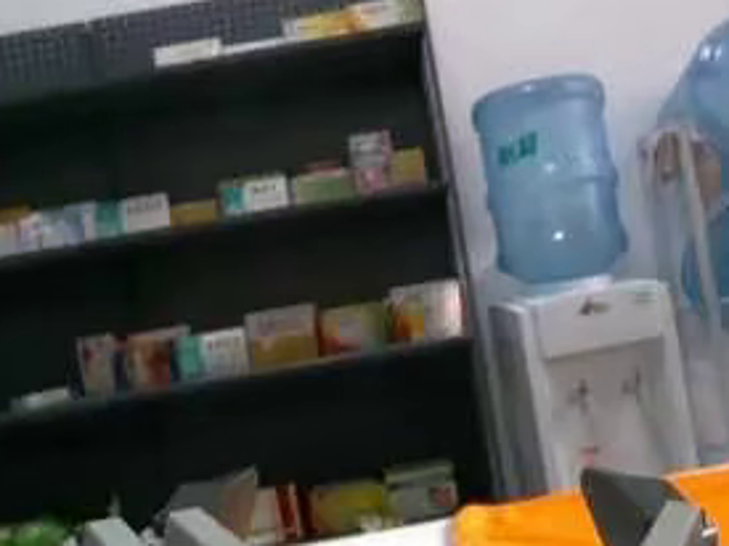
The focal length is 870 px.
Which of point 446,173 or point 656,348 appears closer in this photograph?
point 656,348

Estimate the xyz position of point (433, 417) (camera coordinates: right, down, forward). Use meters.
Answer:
(0.156, 0.324, 1.955)

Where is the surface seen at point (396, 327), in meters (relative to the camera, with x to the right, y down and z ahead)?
(0.069, 0.115, 1.856)

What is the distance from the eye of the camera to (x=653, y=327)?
1.615 m

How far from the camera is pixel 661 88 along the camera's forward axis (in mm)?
1991

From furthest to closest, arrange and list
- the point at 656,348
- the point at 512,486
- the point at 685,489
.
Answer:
the point at 512,486 → the point at 656,348 → the point at 685,489

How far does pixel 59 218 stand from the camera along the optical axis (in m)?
1.768

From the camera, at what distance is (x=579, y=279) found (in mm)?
1714

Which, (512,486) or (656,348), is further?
(512,486)

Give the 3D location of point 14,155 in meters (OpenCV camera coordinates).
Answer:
(-0.777, -0.262, 1.956)

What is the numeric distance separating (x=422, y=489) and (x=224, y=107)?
0.943 m

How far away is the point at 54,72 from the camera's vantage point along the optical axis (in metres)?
1.952

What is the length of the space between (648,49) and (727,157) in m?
0.421

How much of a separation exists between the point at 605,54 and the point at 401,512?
3.698 ft

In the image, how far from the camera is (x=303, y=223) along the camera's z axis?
1933 millimetres

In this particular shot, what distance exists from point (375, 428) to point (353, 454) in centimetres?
7.6

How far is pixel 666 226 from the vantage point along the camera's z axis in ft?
6.143

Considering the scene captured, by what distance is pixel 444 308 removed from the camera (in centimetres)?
173.8

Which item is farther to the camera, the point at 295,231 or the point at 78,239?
the point at 295,231

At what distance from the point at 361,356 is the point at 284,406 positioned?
12.89 inches

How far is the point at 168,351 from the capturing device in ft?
6.322

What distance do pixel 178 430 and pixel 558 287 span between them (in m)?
0.895

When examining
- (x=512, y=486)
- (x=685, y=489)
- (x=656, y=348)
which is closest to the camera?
(x=685, y=489)
